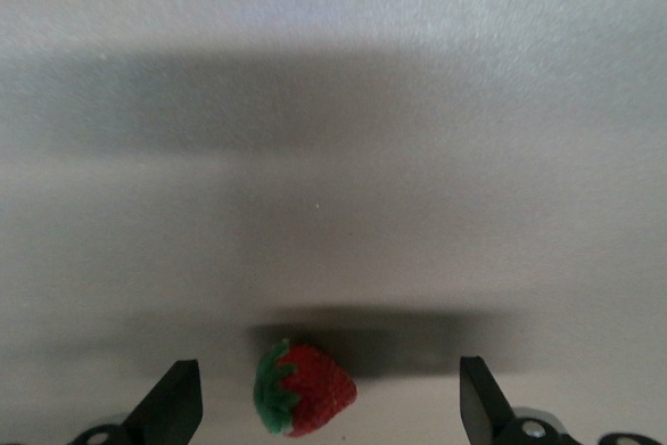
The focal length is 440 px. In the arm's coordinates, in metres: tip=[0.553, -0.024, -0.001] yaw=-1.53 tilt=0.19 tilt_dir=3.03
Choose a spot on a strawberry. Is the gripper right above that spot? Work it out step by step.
Strawberry: at (303, 389)
Where the gripper would land: (331, 366)
Gap right in the image ~ -0.008 m
Gap up in the image ~ 0.003 m
Image right, in the arm's axes = (cos(yaw), sin(yaw)) = (cos(-1.53), sin(-1.53)) = (0.041, -0.999)
Image up, in the arm's axes = (-sin(yaw), cos(yaw)) = (0.999, 0.041)
Move = gap right * image right + gap up * image up = -0.008 * (0.041, -0.999) + 0.003 * (0.999, 0.041) = (0.003, 0.008) m
Target = tip + move = (0.553, -0.024) + (0.003, 0.008) = (0.556, -0.016) m
Distance to move = sqrt(0.003**2 + 0.008**2) = 0.009 m
Lined up (within 0.02 m)? 0.009 < 0.02, so yes
